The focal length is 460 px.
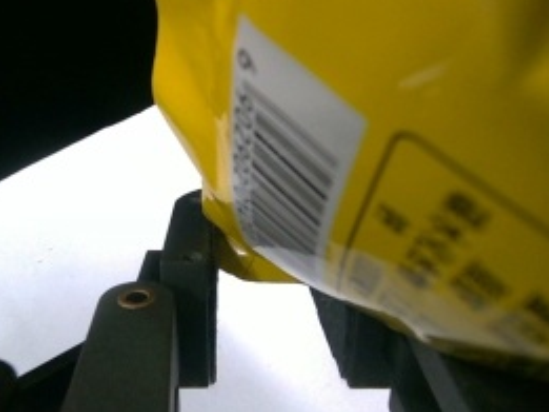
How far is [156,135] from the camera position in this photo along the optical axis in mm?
383

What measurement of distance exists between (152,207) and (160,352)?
10.56 inches

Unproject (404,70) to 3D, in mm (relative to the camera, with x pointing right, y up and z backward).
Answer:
(13, 14, -49)

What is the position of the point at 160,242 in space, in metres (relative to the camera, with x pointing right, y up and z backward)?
(-0.075, -0.024, -0.294)

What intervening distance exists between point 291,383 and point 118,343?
173 millimetres

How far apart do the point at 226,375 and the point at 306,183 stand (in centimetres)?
19.1

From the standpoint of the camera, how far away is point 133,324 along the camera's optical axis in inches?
2.61

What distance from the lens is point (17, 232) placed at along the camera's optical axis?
31.5cm

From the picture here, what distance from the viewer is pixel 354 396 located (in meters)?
0.213

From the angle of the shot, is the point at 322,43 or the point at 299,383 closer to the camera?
the point at 322,43

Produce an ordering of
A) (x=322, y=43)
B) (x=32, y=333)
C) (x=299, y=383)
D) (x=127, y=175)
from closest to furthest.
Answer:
(x=322, y=43), (x=299, y=383), (x=32, y=333), (x=127, y=175)

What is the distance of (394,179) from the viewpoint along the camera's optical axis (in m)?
0.050

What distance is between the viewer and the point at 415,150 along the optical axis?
0.047 meters

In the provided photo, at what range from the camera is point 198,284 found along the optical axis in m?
0.080

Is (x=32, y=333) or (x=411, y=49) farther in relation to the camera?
(x=32, y=333)

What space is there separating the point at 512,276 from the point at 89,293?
0.260 metres

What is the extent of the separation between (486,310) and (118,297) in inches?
2.13

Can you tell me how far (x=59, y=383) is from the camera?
0.065 metres

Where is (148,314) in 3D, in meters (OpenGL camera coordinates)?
(-0.019, -0.017, -0.069)

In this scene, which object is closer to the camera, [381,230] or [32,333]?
[381,230]

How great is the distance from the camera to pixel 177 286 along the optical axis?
0.080 metres

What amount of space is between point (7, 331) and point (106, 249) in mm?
76

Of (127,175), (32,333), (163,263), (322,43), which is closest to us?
(322,43)
